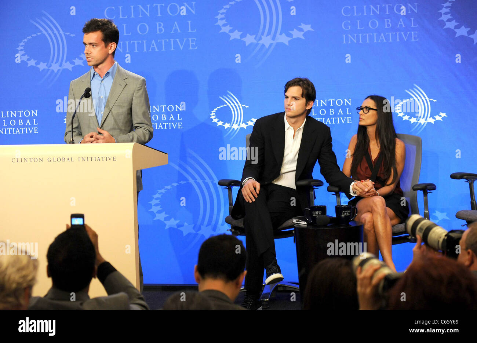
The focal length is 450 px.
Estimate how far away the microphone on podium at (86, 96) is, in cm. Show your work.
Endpoints: (89, 87), (69, 143)
Physical size ≈ 34.9 cm
Size in the image = sqrt((89 - 69)^2 + (143 - 87)^2) = 59 px
Depth = focal length * physical size / size in the image = 450 * 34.9 / 59 = 266.2 cm
